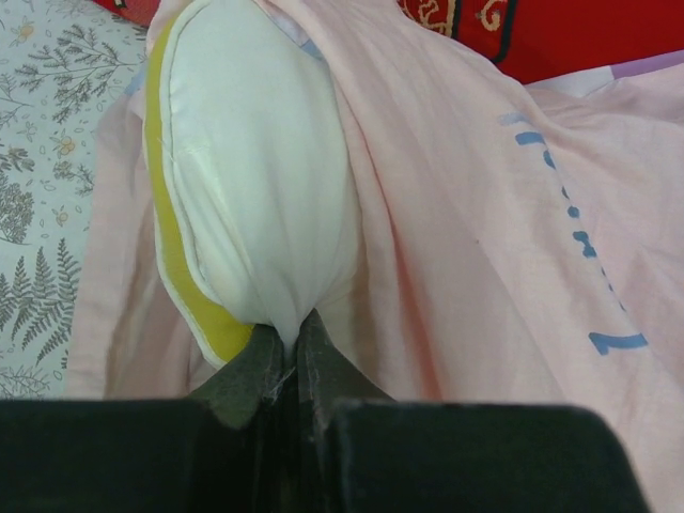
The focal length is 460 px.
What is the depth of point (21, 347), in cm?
35.8
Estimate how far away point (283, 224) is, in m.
0.129
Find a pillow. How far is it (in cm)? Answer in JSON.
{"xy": [253, 189], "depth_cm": 12.8}
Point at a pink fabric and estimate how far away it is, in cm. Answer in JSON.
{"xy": [634, 157], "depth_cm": 26.3}
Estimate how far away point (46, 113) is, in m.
0.413
